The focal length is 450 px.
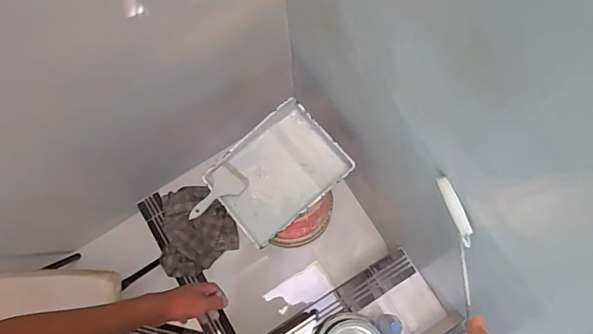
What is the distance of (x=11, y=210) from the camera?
1.43m

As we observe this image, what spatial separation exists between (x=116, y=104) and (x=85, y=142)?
18.6 cm

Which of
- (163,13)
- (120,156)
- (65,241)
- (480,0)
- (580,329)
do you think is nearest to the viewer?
(480,0)

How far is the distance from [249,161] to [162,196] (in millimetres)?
643

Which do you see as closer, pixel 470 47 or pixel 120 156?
pixel 470 47

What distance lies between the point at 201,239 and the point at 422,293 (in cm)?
85.0

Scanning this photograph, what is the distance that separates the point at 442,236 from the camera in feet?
5.01

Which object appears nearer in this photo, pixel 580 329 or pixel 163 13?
pixel 163 13

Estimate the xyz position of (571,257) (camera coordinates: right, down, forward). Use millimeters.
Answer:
(686, 225, 1122)

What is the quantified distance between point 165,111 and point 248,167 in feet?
0.93

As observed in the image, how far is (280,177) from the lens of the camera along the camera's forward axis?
4.380 feet

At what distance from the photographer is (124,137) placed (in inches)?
51.91

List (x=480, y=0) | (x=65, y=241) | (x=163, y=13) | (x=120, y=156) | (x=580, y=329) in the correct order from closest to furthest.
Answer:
(x=480, y=0), (x=163, y=13), (x=580, y=329), (x=120, y=156), (x=65, y=241)

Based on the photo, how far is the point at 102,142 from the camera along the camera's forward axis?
51.75 inches

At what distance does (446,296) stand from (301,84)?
88.4 cm

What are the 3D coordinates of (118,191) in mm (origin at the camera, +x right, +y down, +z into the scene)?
(-606, 84, 1533)

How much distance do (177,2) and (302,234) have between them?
0.87 metres

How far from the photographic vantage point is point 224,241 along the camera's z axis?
5.786 ft

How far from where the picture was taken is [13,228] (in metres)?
1.49

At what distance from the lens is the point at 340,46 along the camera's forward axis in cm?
105.5

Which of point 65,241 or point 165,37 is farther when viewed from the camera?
point 65,241

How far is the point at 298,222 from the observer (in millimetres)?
1358

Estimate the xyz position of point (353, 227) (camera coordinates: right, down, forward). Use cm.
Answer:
(24.8, 26.3, 194.4)
